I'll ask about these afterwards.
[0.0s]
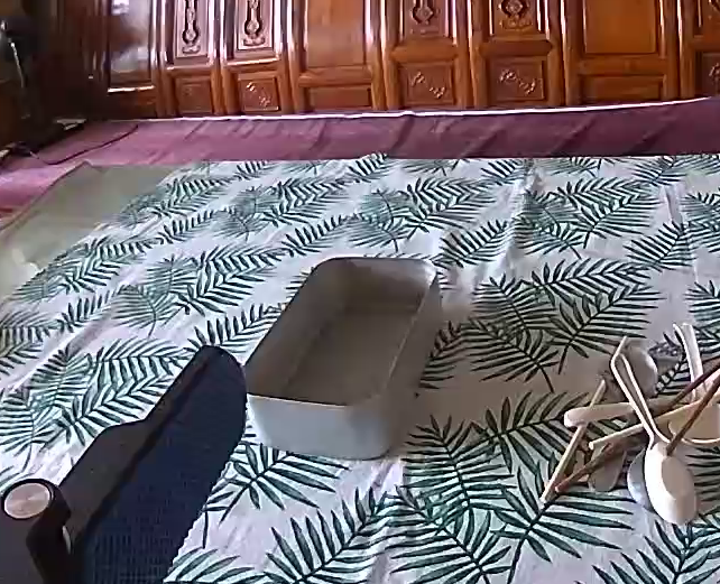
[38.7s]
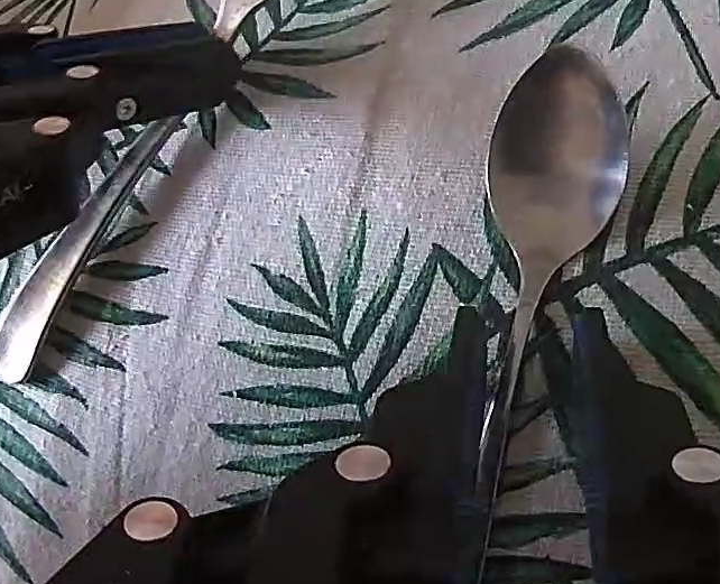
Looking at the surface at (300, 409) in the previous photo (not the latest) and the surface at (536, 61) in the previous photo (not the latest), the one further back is the surface at (536, 61) in the previous photo (not the latest).
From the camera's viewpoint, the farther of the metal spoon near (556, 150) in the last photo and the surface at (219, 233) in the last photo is the surface at (219, 233) in the last photo.
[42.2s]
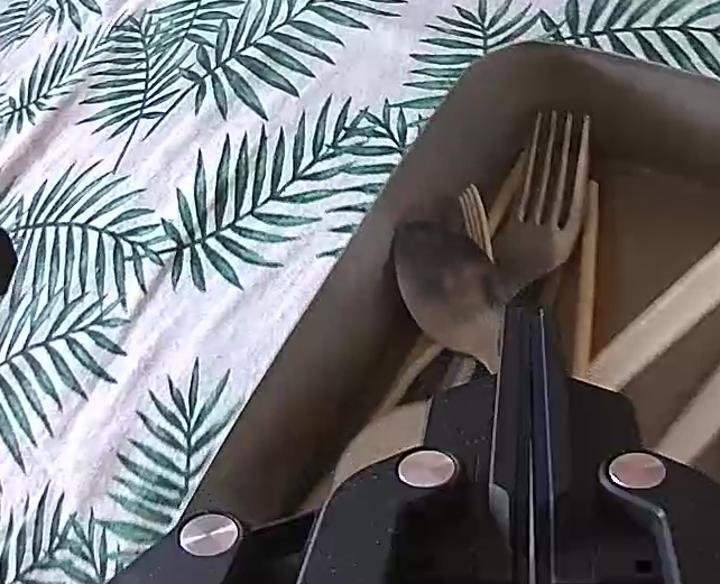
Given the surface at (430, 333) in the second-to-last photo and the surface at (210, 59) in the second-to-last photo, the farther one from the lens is the surface at (210, 59) in the second-to-last photo.
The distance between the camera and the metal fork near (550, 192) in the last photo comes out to 22.7cm.
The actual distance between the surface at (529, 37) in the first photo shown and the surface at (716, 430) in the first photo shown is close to 123.2cm.
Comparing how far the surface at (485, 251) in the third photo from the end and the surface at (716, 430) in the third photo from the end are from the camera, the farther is the surface at (485, 251) in the third photo from the end.
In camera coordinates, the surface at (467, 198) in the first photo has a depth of 85.5cm.
